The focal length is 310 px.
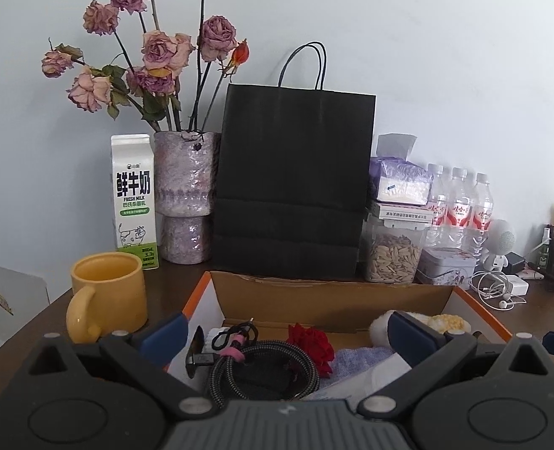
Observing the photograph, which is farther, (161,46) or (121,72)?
(121,72)

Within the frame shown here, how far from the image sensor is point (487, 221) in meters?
0.566

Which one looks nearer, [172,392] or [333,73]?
[172,392]

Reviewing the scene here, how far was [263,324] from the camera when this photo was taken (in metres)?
0.378

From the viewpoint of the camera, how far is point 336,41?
1.795 ft

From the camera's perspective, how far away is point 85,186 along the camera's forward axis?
0.644 metres

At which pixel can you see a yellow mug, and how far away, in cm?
(107,295), 30.3 cm

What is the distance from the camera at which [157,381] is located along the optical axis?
66 millimetres

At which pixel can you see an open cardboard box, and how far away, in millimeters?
[332,297], 370 millimeters

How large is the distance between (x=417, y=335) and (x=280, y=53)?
598 millimetres

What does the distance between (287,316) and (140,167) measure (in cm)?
32.5

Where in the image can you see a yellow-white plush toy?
(437, 322)

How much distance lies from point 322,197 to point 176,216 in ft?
0.827

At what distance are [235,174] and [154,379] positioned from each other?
1.540ft

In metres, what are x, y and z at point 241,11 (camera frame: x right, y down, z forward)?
(-0.077, -0.442, 0.539)

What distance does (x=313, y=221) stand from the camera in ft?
1.721

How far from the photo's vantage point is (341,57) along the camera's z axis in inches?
21.89

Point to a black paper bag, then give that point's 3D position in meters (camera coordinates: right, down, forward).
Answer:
(294, 183), at (0.029, -0.069, 0.516)

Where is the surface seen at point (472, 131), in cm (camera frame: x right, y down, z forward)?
(42.7, -21.2, 57.2)

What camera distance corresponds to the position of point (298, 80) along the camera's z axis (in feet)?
1.859

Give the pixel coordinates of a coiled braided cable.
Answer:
(263,370)

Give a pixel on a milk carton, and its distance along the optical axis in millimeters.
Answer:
[134, 202], 478 millimeters

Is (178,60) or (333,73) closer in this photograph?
(178,60)
